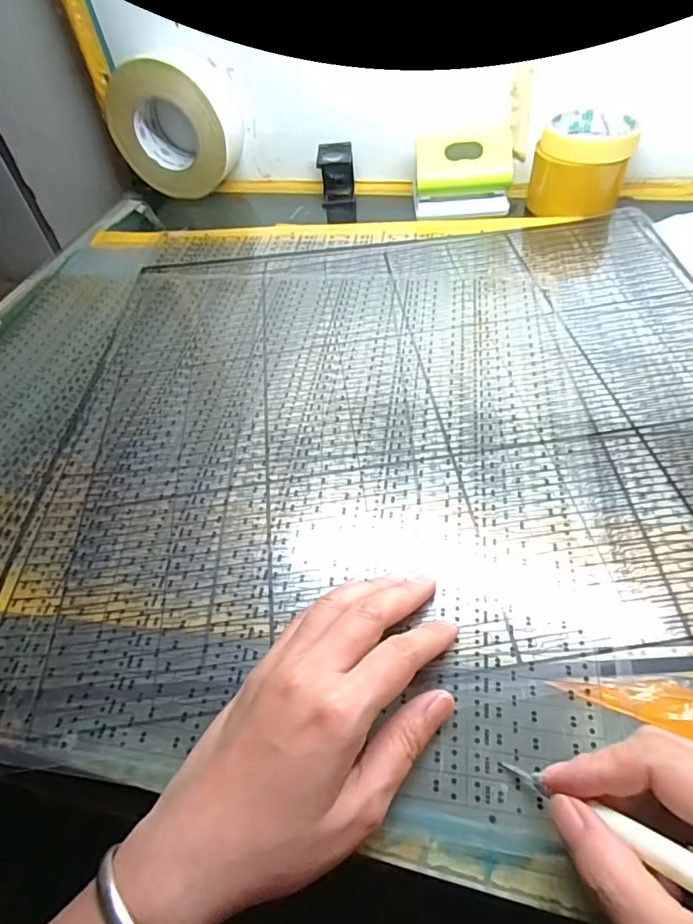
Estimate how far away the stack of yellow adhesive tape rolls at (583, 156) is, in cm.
52.3
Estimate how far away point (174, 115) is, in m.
0.57
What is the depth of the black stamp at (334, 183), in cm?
60.7
